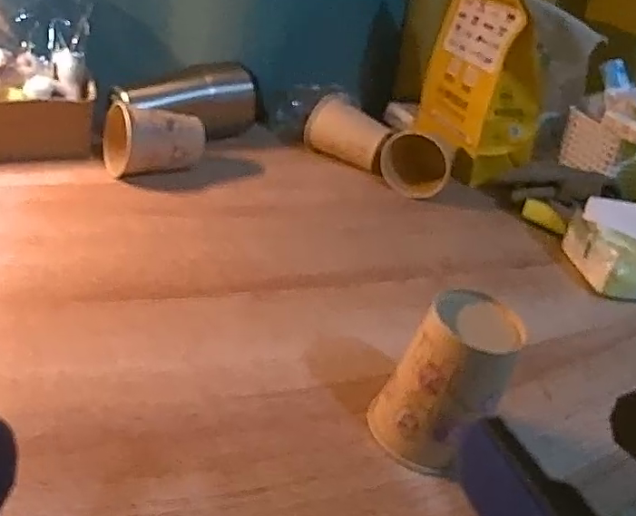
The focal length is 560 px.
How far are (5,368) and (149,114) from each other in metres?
0.296

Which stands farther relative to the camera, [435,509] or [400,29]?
[400,29]

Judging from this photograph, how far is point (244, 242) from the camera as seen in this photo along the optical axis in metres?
0.457

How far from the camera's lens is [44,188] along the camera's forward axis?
46.1cm

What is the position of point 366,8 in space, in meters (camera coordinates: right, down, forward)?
(0.075, -0.341, 0.711)

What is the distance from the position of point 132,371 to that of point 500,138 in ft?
1.693

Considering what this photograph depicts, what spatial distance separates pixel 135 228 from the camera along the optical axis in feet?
1.440

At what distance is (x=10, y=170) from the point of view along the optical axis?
1.564 ft

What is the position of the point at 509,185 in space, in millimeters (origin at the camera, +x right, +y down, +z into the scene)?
(228, -85, 630)

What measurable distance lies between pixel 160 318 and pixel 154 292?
30mm

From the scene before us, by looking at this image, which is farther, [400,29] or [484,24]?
[400,29]

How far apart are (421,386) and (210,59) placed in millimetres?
524

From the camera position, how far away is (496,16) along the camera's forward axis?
601 millimetres

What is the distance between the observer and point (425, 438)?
0.937 ft

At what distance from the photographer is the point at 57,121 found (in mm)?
496

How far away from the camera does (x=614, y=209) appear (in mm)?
509

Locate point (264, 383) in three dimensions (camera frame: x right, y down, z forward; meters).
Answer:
(-0.031, 0.075, 0.326)

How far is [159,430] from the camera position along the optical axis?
0.905 ft

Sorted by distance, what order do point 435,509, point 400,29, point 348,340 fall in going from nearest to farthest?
point 435,509 → point 348,340 → point 400,29

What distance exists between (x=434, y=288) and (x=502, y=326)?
0.175m

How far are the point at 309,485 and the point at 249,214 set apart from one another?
0.284 metres

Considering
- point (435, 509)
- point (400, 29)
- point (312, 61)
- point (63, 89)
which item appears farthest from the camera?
point (400, 29)

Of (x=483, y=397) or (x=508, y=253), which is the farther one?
(x=508, y=253)
